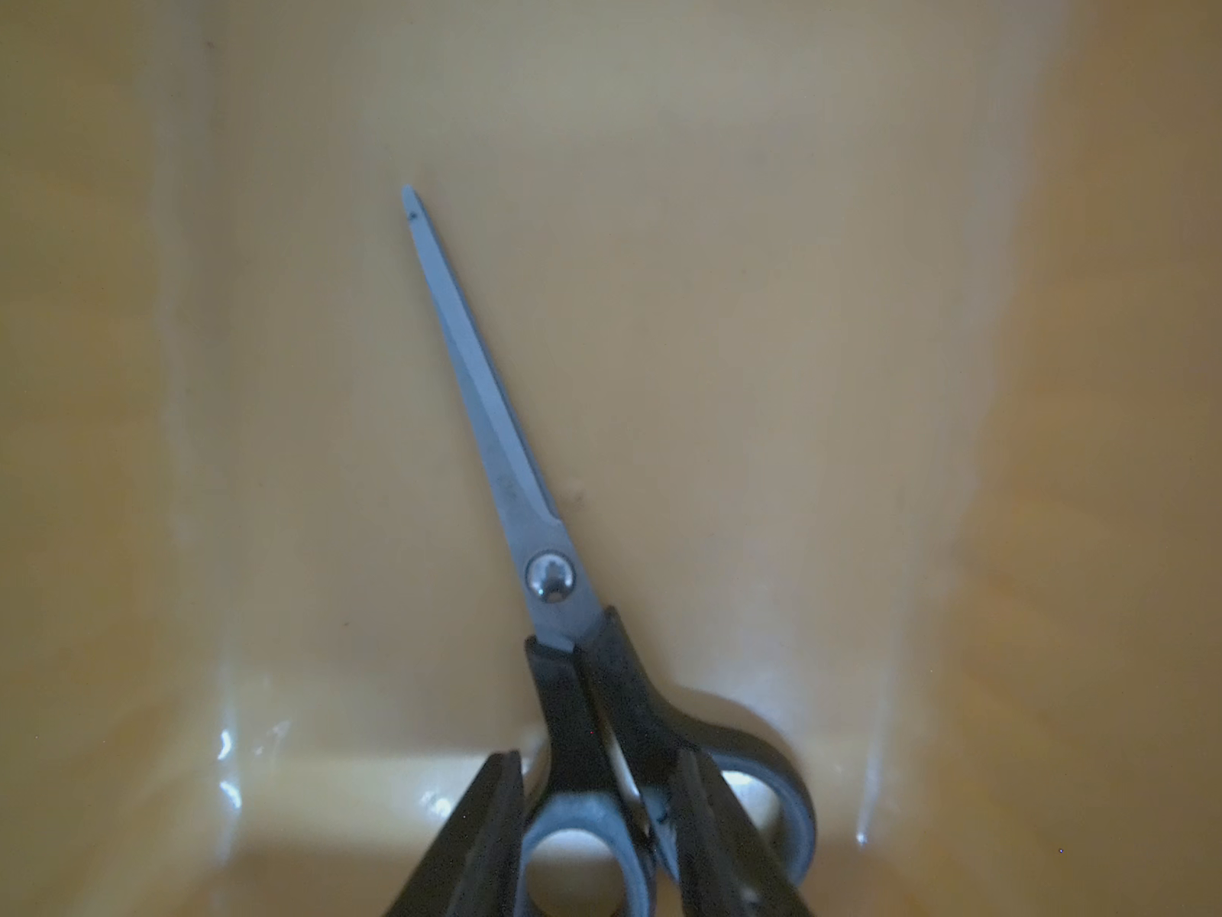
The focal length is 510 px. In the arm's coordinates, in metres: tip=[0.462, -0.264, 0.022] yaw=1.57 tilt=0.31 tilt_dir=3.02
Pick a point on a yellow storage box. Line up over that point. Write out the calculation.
Yellow storage box: at (761, 316)
Going straight down, the gripper lands at: (604, 760)
Error right in the picture: about 0.027 m
Error up in the picture: about 0.076 m
Picture right, in the arm's axes = (cos(yaw), sin(yaw)) = (cos(1.57), sin(1.57)) = (0.001, 1.000)
Picture up, in the arm's axes = (-sin(yaw), cos(yaw)) = (-1.000, 0.001)
Move = error right * picture right + error up * picture up = 0.027 * (0.001, 1.000) + 0.076 * (-1.000, 0.001) = (-0.076, 0.027) m
New position = tip + move = (0.462, -0.264) + (-0.076, 0.027) = (0.386, -0.237) m
Distance to move = sqrt((-0.076)^2 + 0.027^2) = 0.081 m
Lined up already (within 0.02 m)? 0.081 >= 0.02, so no
